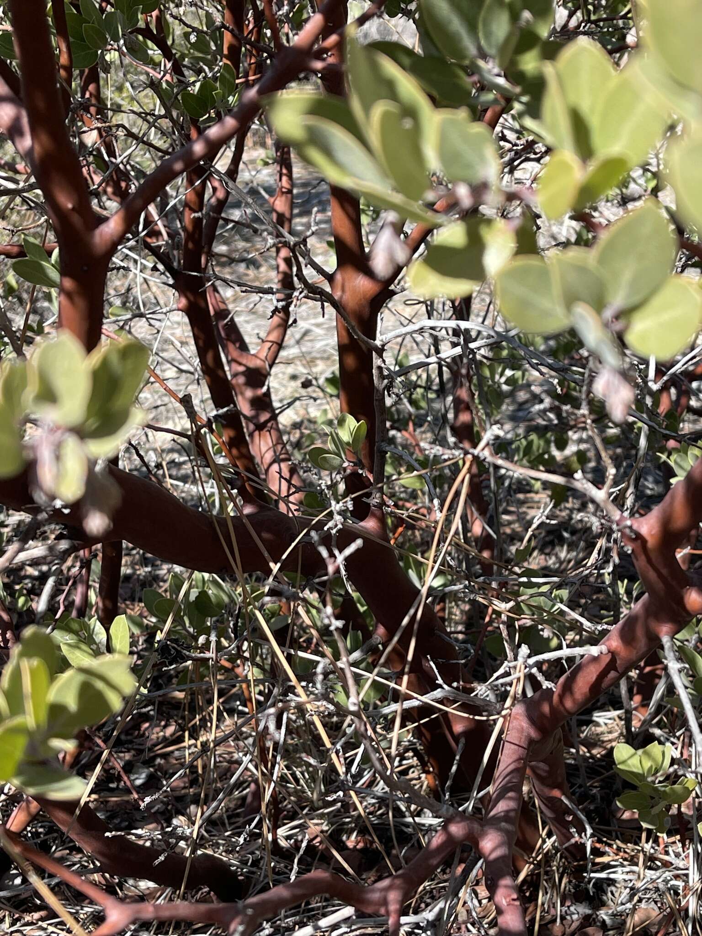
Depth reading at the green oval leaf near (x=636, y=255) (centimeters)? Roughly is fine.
42 centimetres
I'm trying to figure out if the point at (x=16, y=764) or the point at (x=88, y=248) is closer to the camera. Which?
the point at (x=16, y=764)
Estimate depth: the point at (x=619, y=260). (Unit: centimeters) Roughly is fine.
42 centimetres
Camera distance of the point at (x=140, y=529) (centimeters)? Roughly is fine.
62 centimetres
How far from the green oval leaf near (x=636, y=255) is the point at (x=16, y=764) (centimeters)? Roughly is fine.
28 centimetres
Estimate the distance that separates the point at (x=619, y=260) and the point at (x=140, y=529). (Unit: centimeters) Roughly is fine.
29 centimetres
